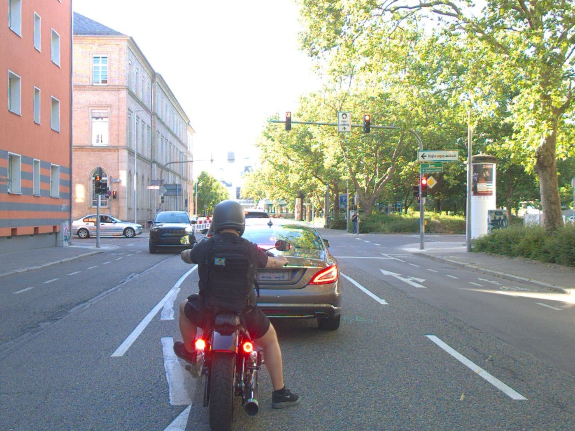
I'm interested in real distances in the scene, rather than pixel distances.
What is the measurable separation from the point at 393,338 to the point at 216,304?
166 inches

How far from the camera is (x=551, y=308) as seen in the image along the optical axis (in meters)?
11.6

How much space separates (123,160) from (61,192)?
18.5 m

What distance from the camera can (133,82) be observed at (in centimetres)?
5061

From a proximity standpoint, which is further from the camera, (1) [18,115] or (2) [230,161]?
(2) [230,161]

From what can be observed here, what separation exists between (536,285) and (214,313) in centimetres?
1273

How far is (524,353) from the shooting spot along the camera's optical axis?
7745 mm

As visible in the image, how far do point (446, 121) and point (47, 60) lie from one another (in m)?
37.6

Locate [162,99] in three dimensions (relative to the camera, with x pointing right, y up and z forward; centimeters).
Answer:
(-1243, 1103, 6558)

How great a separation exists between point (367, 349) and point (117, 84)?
4339 centimetres

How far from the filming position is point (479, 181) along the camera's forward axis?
107 ft

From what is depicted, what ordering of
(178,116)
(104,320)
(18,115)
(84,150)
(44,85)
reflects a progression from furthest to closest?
(178,116), (84,150), (44,85), (18,115), (104,320)

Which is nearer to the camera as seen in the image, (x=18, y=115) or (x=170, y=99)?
(x=18, y=115)

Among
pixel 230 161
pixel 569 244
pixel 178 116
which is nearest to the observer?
pixel 569 244

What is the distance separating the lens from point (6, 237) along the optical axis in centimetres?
2275

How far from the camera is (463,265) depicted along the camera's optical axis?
71.6 feet

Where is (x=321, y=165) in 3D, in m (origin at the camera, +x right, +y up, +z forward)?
(3.58, 5.04, 70.10)

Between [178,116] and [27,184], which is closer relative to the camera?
[27,184]

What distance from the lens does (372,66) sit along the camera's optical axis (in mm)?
23672

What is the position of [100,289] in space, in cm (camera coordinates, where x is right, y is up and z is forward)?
(-393, -148, 1379)

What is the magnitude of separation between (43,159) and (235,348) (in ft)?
80.0

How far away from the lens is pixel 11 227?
75.9 ft

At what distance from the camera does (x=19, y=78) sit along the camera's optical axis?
2384 cm
